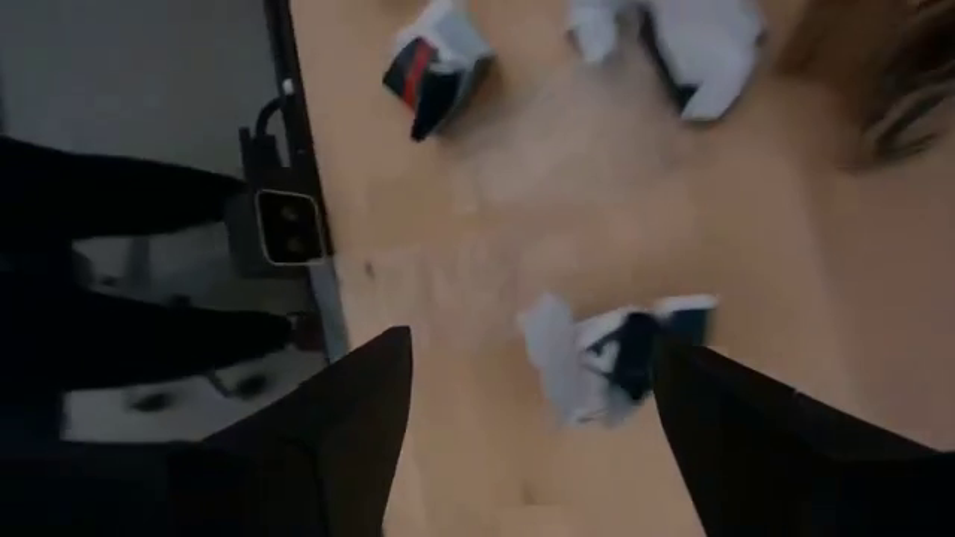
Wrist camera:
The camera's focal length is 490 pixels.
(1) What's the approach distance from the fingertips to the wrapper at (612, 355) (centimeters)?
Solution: 7.6
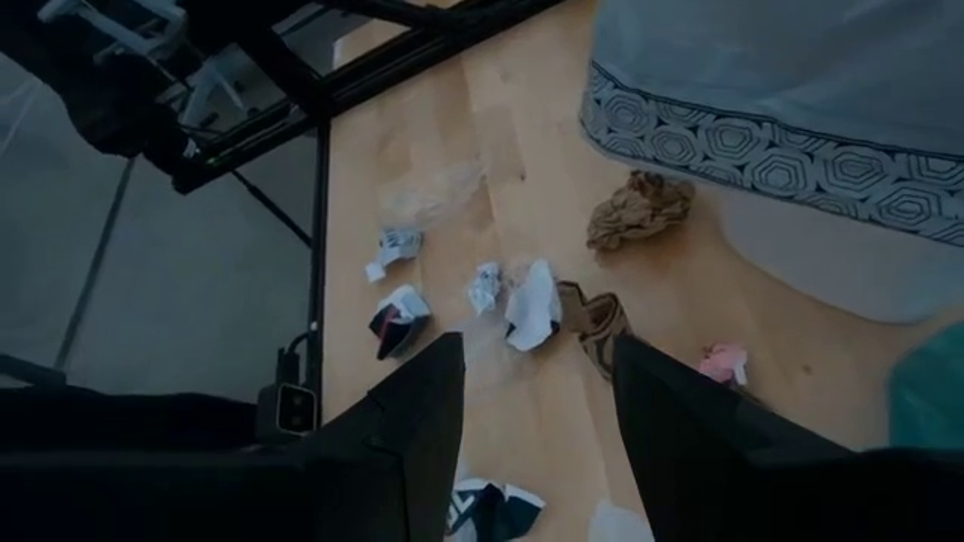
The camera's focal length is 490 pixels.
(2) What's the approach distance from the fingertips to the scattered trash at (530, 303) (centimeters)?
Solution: 27.4
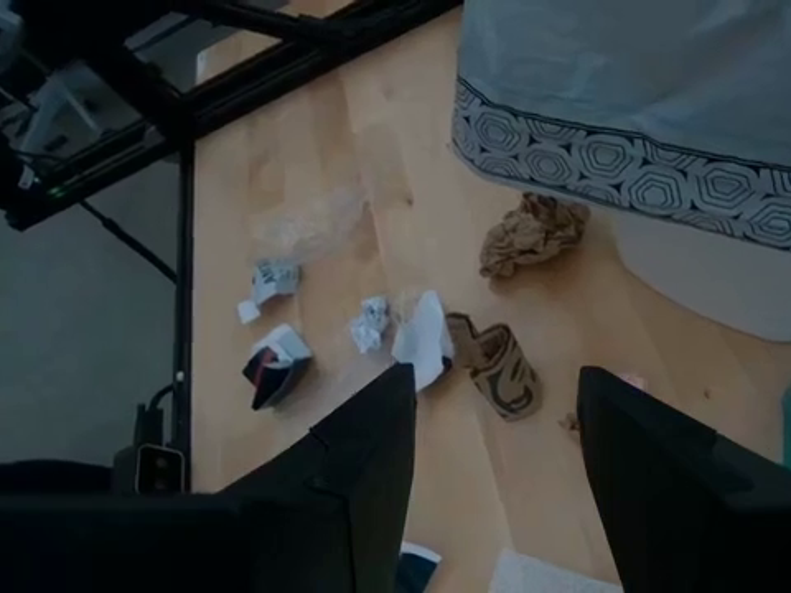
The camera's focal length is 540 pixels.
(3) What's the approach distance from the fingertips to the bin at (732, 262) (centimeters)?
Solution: 22.2
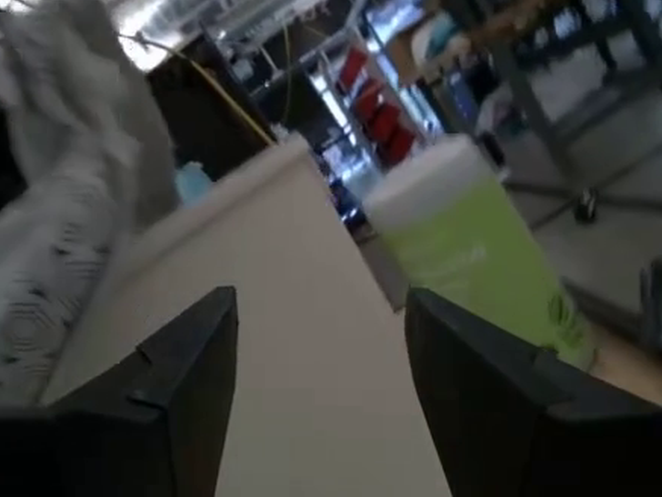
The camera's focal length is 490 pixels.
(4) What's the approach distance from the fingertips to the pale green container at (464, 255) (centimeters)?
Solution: 25.5
